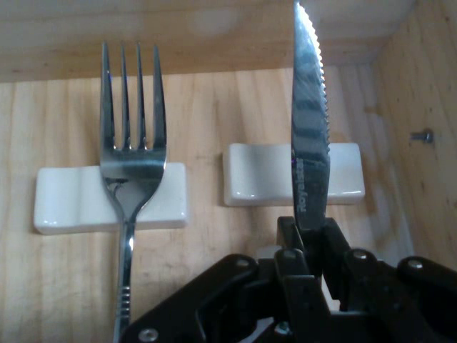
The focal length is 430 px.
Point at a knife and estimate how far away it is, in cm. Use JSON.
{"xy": [310, 143], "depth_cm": 16.8}
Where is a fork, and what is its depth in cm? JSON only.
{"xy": [130, 158], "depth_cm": 21.8}
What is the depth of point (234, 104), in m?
0.26
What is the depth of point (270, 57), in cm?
25.4
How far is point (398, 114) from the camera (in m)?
0.24
